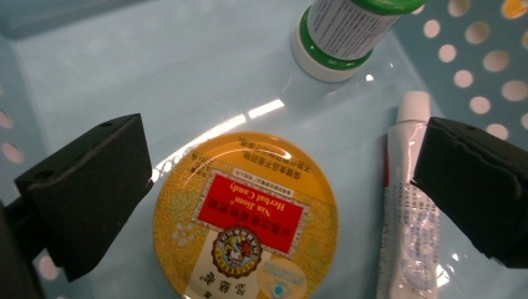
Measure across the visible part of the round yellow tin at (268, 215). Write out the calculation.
Physical size ≈ 6.9 cm
Edge pixels: (155, 215), (336, 215)
Size in the image = 336 − 155 = 181 px
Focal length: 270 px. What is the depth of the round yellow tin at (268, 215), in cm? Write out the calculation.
Depth = focal length × physical size ÷ size in the image = 270 × 6.9 ÷ 181 = 10.3 cm
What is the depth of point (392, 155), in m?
0.128
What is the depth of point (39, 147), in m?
0.118
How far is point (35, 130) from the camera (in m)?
0.121
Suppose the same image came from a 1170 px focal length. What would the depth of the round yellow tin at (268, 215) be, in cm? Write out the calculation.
Depth = focal length × physical size ÷ size in the image = 1170 × 6.9 ÷ 181 = 44.6 cm
